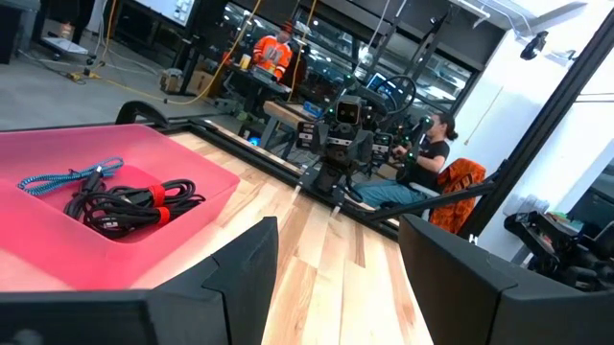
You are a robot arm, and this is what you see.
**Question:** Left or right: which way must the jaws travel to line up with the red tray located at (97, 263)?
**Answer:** left

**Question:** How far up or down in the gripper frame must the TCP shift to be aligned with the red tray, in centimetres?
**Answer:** down by 9.5 cm

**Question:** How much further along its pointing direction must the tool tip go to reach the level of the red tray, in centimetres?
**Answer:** 11.0 cm

